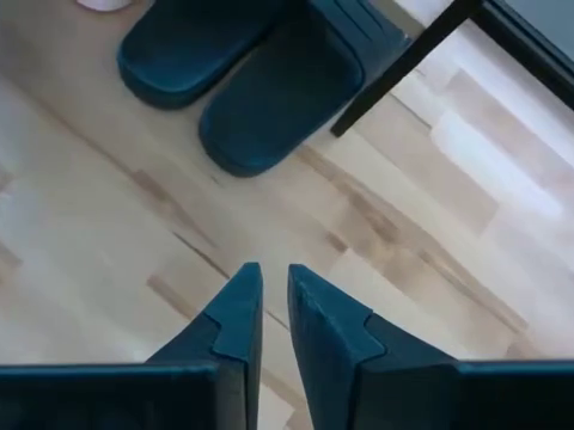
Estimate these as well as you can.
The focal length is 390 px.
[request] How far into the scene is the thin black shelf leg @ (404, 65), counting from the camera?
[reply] 24.5cm
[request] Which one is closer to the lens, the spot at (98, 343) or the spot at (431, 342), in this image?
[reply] the spot at (98, 343)
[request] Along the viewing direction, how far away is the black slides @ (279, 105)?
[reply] 31.5cm
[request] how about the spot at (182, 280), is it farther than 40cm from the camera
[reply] no
